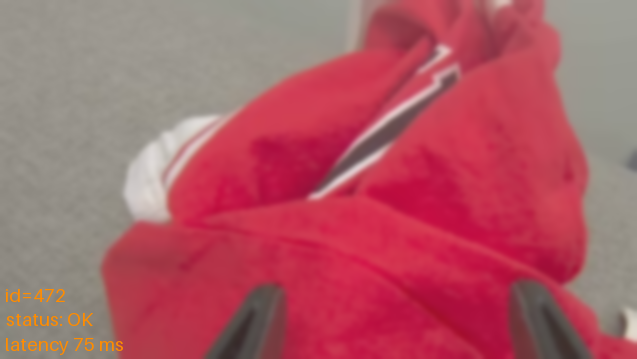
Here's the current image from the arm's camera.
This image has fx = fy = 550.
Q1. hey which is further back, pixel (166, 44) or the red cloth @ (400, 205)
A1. Pixel (166, 44).

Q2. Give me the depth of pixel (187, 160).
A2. 16.2 centimeters.

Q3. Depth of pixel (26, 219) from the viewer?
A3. 20.8 centimeters.

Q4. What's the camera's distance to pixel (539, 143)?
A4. 12.3 centimeters.

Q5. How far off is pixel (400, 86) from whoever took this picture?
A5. 15.6 centimeters.

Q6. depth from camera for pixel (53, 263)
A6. 19.2 centimeters.

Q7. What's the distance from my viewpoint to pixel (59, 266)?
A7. 19.1 centimeters.

